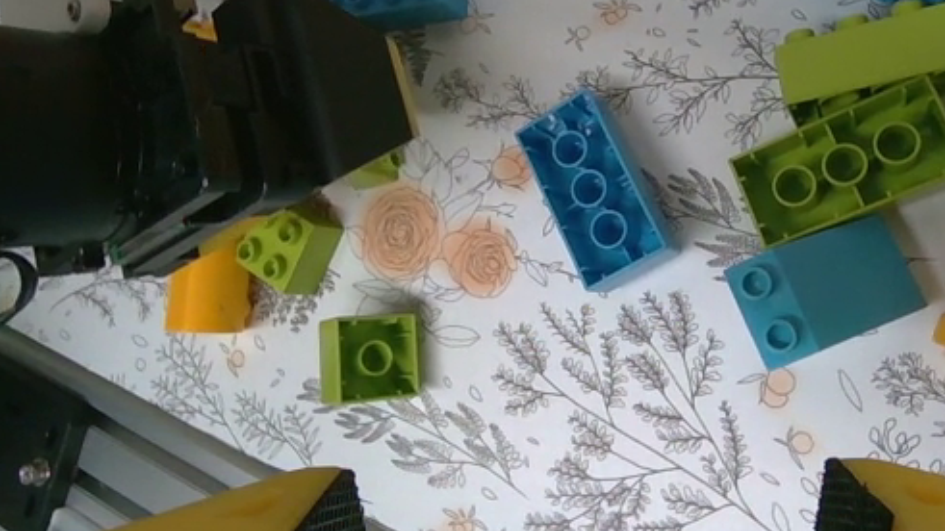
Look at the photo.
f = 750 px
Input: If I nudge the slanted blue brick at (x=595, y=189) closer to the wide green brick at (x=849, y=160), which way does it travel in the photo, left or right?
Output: right
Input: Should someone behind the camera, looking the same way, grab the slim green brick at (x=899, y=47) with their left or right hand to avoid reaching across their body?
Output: right
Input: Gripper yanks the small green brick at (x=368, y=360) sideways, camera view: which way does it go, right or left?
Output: right
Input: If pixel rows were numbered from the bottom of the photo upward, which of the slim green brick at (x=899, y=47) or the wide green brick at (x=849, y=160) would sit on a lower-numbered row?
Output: the wide green brick
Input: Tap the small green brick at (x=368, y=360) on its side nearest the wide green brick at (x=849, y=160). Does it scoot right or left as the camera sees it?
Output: left
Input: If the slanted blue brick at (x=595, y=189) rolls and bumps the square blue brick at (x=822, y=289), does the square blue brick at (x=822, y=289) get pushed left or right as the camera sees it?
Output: right
